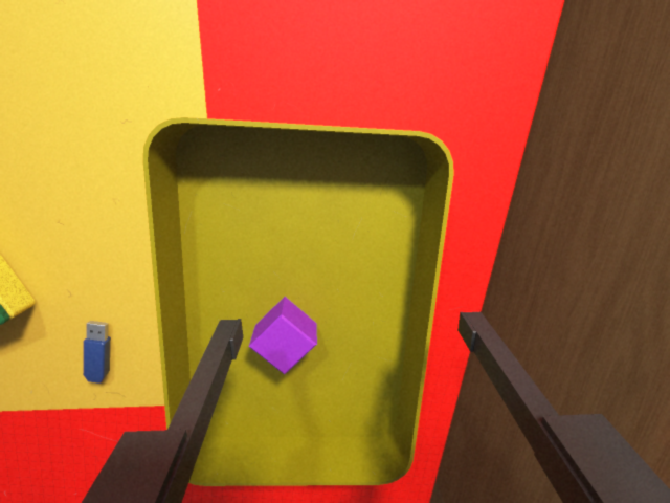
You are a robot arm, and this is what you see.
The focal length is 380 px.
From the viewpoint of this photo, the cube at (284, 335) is 23.3 centimetres away.
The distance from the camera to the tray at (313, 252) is 25.0 centimetres.
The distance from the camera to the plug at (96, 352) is 25.5 centimetres.
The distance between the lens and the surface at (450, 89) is 22.9 centimetres.
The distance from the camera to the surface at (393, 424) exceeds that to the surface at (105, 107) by 7.3 centimetres.
